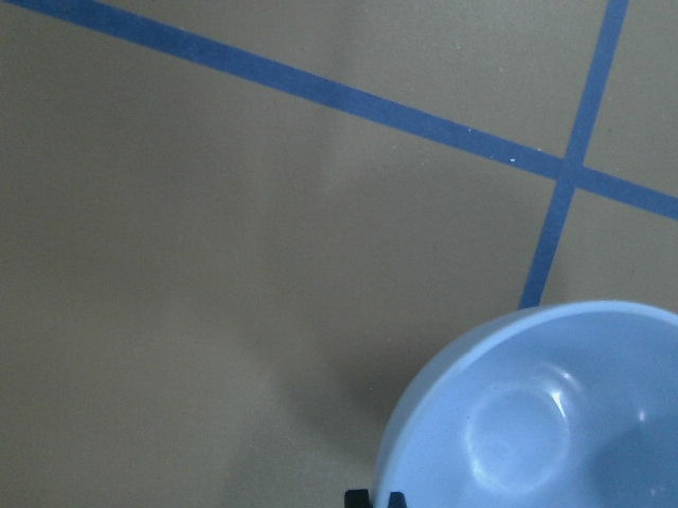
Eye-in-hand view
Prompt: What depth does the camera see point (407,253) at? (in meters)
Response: around 0.201m

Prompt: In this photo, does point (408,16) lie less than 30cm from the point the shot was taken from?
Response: yes

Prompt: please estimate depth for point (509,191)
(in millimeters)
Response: around 207mm

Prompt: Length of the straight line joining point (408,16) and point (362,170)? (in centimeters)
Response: around 6.1cm

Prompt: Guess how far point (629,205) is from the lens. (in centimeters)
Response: around 22.0cm

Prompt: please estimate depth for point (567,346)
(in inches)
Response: around 7.5in

